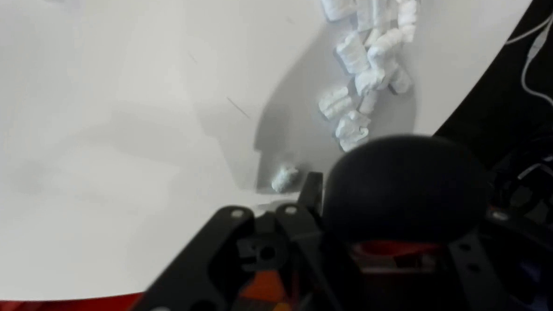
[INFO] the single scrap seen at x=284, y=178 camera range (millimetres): 353
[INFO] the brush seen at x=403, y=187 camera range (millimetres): 94
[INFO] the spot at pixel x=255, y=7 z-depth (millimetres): 262
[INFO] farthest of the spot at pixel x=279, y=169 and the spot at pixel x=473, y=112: spot at pixel x=473, y=112
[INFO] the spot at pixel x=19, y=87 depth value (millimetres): 283
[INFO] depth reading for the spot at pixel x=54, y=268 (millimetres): 406
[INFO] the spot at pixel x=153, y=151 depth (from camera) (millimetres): 329
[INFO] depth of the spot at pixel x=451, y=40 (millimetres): 287
